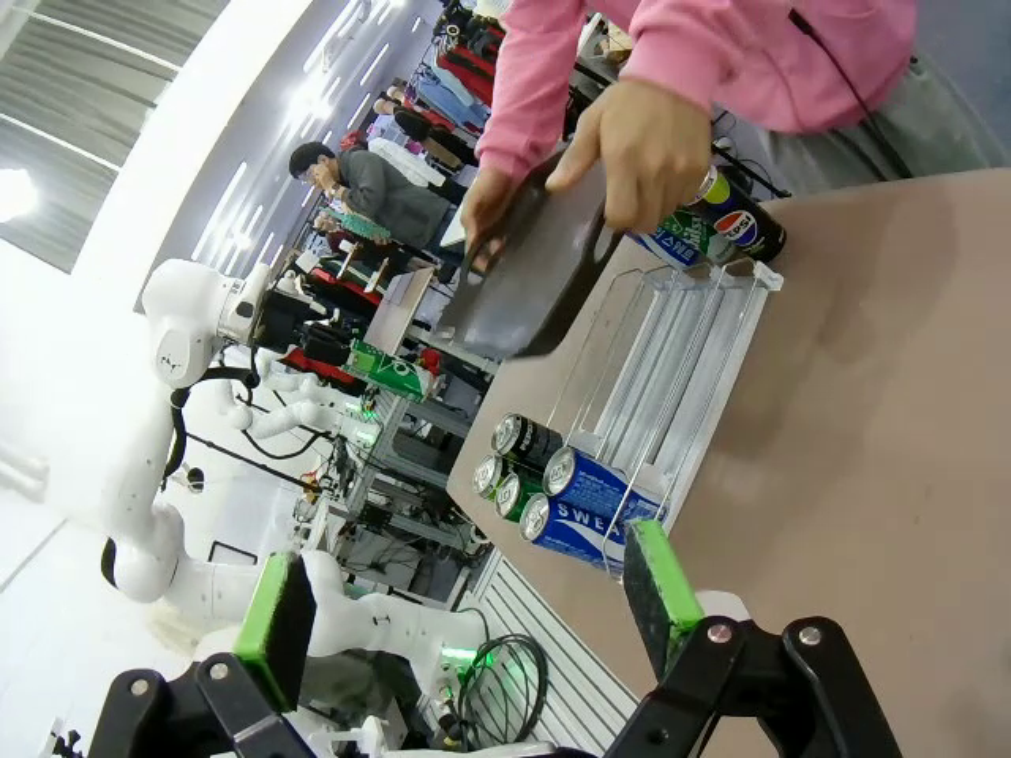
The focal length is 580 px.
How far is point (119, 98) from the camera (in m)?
3.619
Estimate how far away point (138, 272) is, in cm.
383.0
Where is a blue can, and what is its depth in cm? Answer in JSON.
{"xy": [559, 528], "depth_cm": 55.4}
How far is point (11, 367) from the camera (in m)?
3.369
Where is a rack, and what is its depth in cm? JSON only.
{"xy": [680, 332], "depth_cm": 71.2}
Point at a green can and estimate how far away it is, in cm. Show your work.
Location: (517, 488)
Edges: (499, 515), (529, 476)
Size in the image = √((529 − 499)² + (515 − 476)²) = 49 px
Real size ≈ 5.5 cm
Depth = focal length × real size ÷ size in the image = 580 × 5.5 ÷ 49 = 65.1 cm
